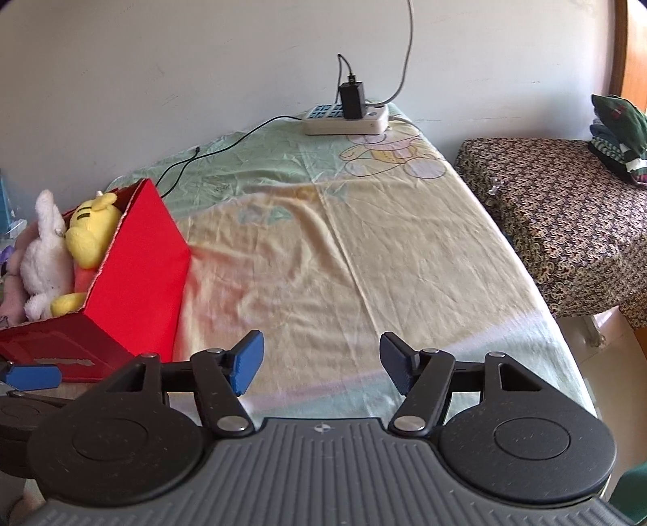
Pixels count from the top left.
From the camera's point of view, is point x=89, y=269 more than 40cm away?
No.
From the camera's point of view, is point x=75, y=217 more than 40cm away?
No.
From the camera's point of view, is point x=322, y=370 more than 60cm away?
No.
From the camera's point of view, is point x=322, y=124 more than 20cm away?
Yes.
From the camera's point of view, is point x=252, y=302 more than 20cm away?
Yes.
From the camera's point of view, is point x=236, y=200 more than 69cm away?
No.
